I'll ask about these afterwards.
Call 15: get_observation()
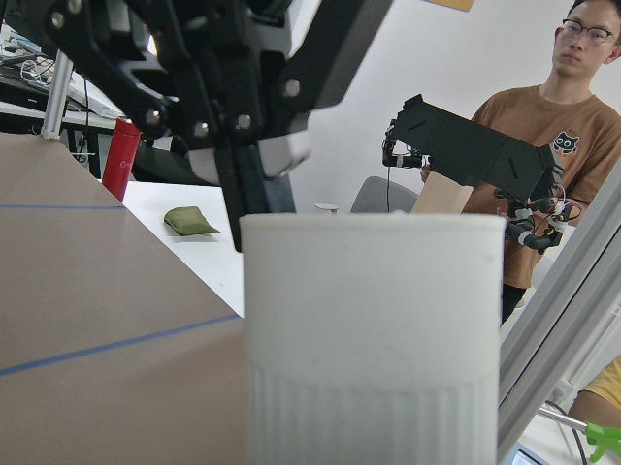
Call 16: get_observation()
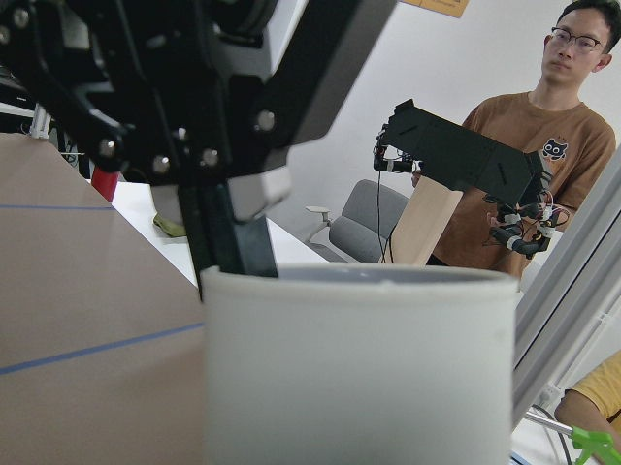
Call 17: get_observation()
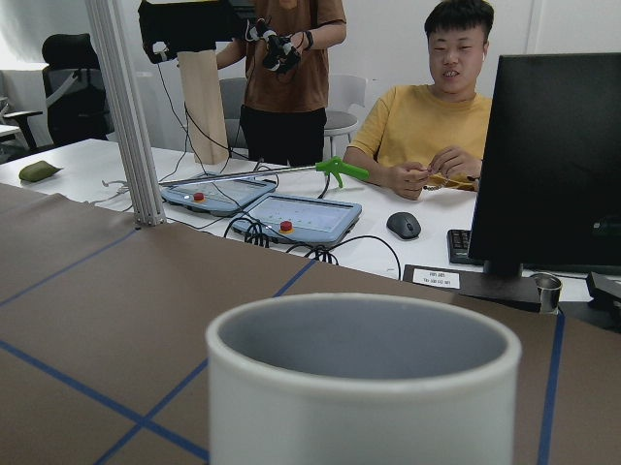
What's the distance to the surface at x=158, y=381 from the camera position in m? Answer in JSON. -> {"answer_m": 0.568}
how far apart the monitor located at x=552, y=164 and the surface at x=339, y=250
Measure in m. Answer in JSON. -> {"answer_m": 0.521}
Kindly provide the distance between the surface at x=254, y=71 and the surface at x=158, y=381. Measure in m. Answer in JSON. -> {"answer_m": 1.588}
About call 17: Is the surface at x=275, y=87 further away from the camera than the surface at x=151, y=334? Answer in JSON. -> {"answer": true}
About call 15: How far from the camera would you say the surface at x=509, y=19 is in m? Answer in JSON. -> {"answer_m": 2.253}
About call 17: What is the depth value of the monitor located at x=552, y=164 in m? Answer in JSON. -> {"answer_m": 0.635}
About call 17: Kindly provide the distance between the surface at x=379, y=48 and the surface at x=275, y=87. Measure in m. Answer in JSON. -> {"answer_m": 0.924}
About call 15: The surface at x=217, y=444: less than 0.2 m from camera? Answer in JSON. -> {"answer": false}
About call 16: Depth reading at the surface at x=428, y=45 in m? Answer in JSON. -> {"answer_m": 2.494}
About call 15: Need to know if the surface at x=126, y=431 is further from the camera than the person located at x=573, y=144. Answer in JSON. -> {"answer": false}
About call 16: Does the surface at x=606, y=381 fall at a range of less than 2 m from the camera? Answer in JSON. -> {"answer": true}
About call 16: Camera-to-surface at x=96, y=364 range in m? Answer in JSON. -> {"answer_m": 0.555}
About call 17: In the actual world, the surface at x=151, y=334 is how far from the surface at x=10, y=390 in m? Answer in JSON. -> {"answer_m": 0.179}
